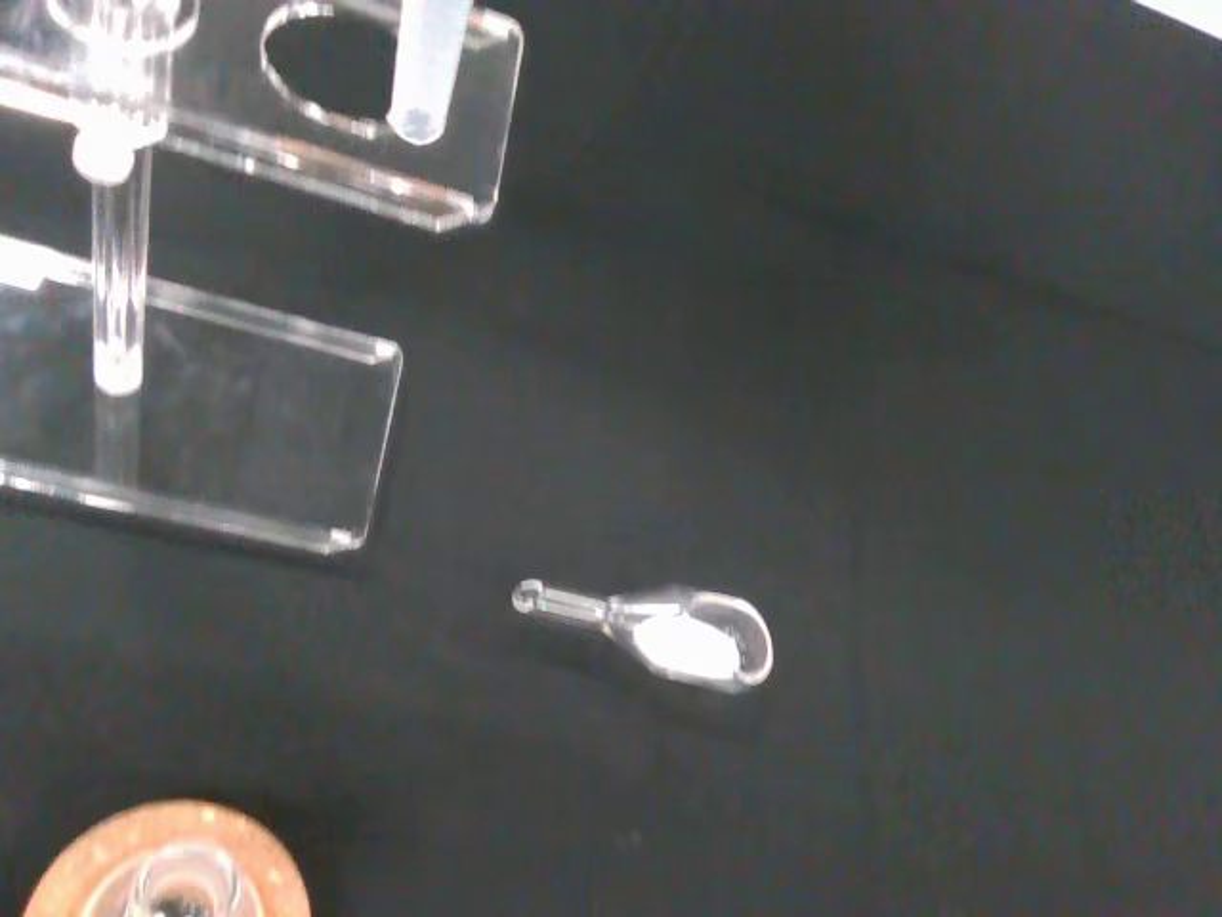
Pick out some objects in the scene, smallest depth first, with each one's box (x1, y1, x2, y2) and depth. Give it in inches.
round cork ring: [25, 800, 309, 917]; 12.9 in
clear glass tube: [92, 147, 153, 397]; 13.9 in

